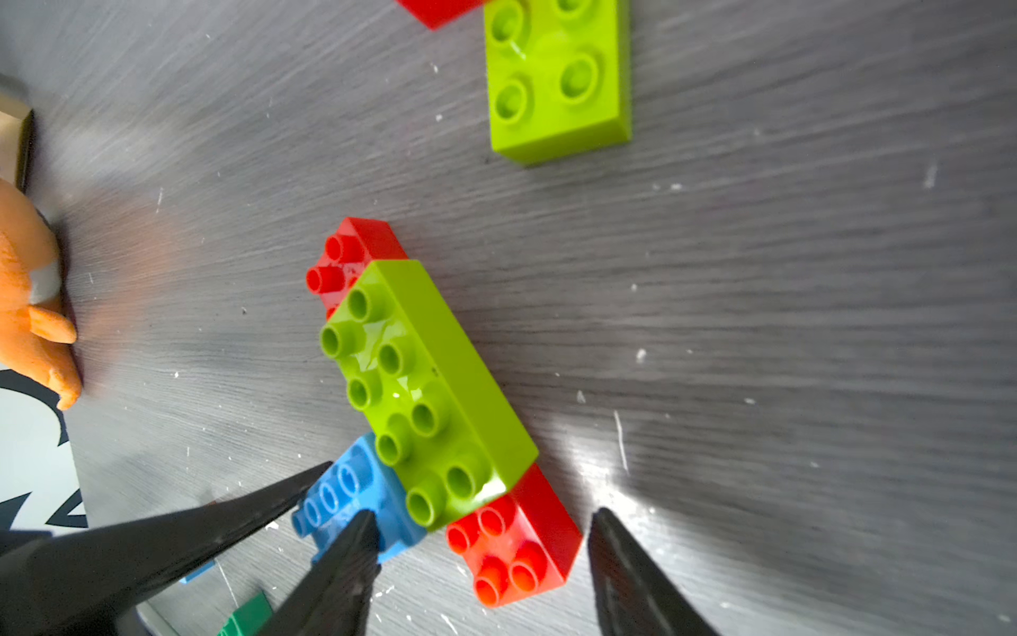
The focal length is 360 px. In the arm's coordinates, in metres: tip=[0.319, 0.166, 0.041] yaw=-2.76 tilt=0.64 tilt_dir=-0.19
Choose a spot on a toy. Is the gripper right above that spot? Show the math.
Toy: pixel (457, 447)
Where the gripper would land: (509, 504)
Offset right in the image ≈ -0.008 m
Offset up in the image ≈ 0.020 m
Image right, in the arm's axes = (cos(yaw), sin(yaw)) = (cos(-2.76), sin(-2.76)) = (-0.928, -0.372)
Image up, in the arm's axes = (-sin(yaw), cos(yaw)) = (0.372, -0.928)
Move = offset right * image right + offset up * image up = -0.008 * (-0.928, -0.372) + 0.020 * (0.372, -0.928) = (0.015, -0.016) m
Goal = tip + move = (0.319, 0.166) + (0.015, -0.016) = (0.334, 0.150) m
Distance to move = sqrt(0.015^2 + (-0.016)^2) = 0.022 m
Lined up (within 0.02 m)? 0.022 >= 0.02, so no
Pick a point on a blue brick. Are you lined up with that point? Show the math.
Blue brick: pixel (358, 484)
Where the gripper would land: (509, 504)
Offset right in the image ≈ -0.036 m
Offset up in the image ≈ 0.006 m
Image right, in the arm's axes = (cos(yaw), sin(yaw)) = (cos(-2.76), sin(-2.76)) = (-0.928, -0.372)
Image up, in the arm's axes = (-sin(yaw), cos(yaw)) = (0.372, -0.928)
Move = offset right * image right + offset up * image up = -0.036 * (-0.928, -0.372) + 0.006 * (0.372, -0.928) = (0.036, 0.008) m
Goal = tip + move = (0.319, 0.166) + (0.036, 0.008) = (0.355, 0.174) m
Distance to move = sqrt(0.036^2 + 0.008^2) = 0.037 m
Lined up (within 0.02 m)? 0.037 >= 0.02, so no
